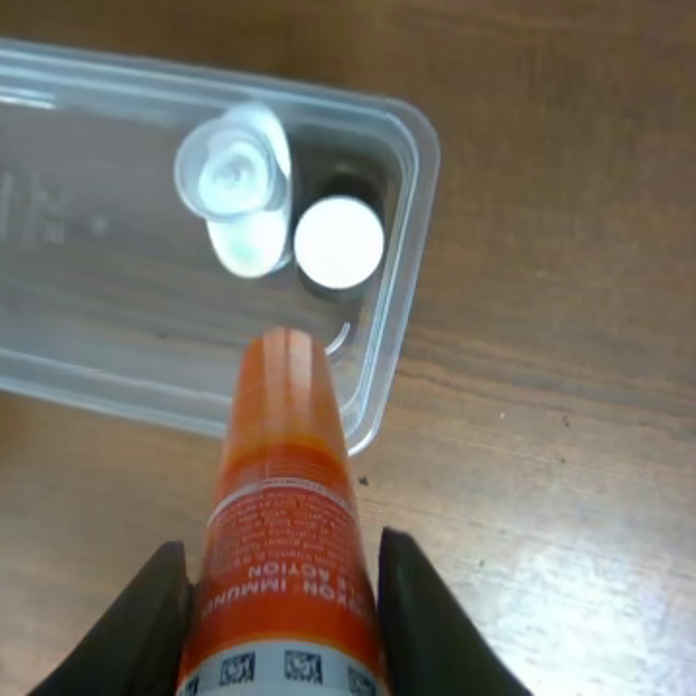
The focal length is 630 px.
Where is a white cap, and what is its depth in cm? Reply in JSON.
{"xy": [339, 240], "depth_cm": 21.5}
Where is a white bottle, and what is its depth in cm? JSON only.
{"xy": [238, 184], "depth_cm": 18.4}
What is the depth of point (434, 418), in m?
0.33
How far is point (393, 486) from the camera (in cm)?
34.2
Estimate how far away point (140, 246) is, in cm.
34.0
